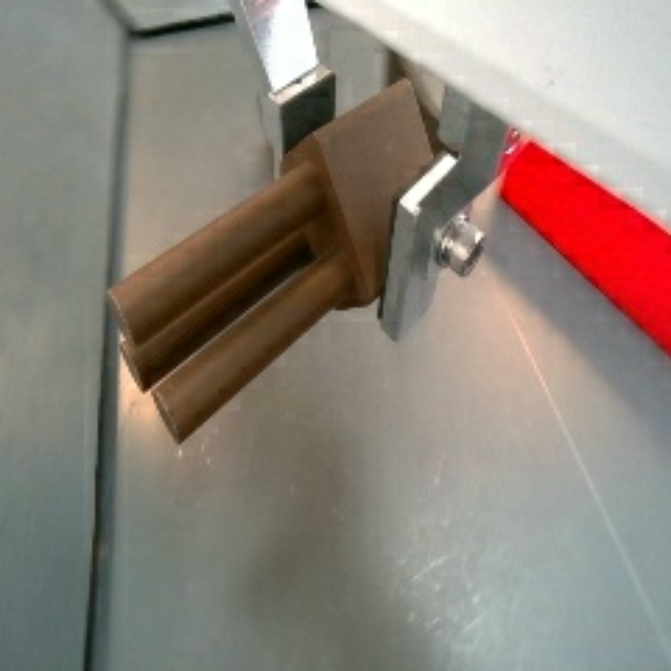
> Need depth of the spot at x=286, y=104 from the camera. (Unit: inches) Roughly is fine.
5
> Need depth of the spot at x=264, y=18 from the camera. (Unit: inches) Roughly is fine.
5
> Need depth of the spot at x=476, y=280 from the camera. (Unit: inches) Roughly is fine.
11
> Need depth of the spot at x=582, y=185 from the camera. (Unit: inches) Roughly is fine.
11
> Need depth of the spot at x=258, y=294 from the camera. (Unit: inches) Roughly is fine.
5
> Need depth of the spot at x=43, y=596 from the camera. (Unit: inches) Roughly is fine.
7
